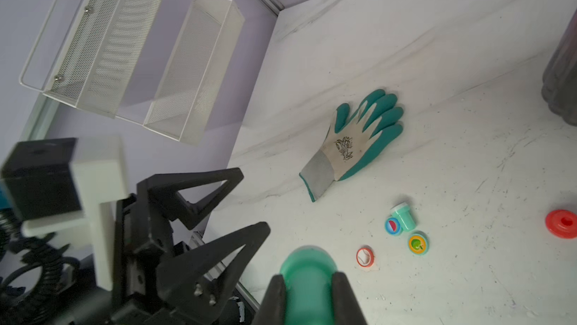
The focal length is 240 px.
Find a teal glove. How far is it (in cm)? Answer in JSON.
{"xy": [358, 136], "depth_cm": 42.3}
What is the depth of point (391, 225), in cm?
35.4
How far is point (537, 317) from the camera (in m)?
0.24
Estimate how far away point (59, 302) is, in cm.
16.1
